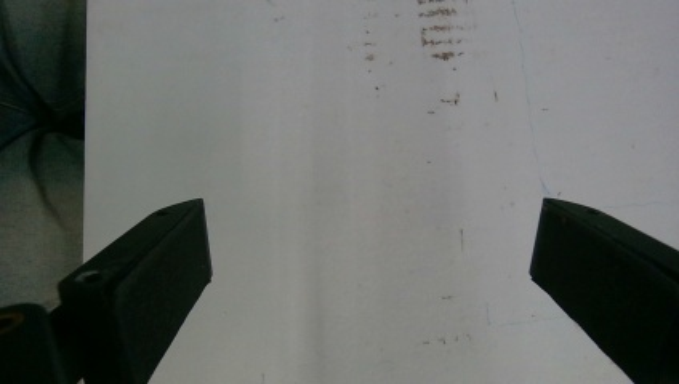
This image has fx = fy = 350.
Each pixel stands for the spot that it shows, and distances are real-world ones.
* **line length the point at 317,352 to the point at 319,50:** 20 centimetres
* **range the point at 618,333 to the point at 90,159:** 26 centimetres
* **the point at 364,148 depth estimate:** 24 centimetres
* **the point at 90,159 depth from viewpoint:** 21 centimetres
* **the point at 88,84 depth (from camera):** 22 centimetres
* **sensor-to-point at 618,333 distance:** 7 centimetres
